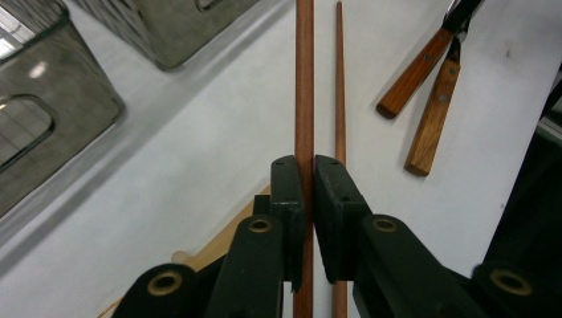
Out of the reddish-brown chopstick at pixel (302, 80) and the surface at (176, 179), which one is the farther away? I'd go with the surface at (176, 179).
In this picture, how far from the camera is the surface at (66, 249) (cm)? I'd say 15.3 cm.
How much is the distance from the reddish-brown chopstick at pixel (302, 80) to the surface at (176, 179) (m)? About 0.117 m, straight-line.
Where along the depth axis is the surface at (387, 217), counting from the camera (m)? 0.072 m or so.
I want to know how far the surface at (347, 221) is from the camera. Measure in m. It's 0.074 m away.
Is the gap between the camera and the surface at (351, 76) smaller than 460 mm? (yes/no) yes
